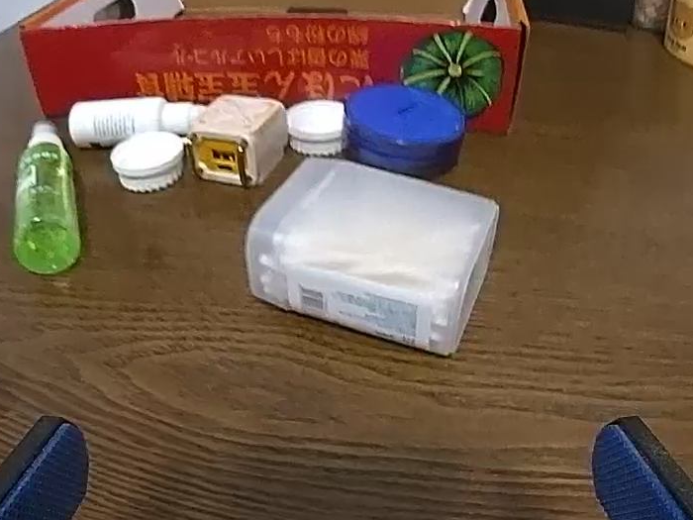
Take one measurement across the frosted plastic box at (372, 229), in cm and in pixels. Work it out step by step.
Real size ~ 6.4 cm
Edge pixels: (345, 324), (390, 172)
Apparent size = sqrt((390 - 345)**2 + (324 - 172)**2) = 159 px
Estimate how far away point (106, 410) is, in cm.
20.5
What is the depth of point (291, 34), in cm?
33.3
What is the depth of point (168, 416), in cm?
20.3
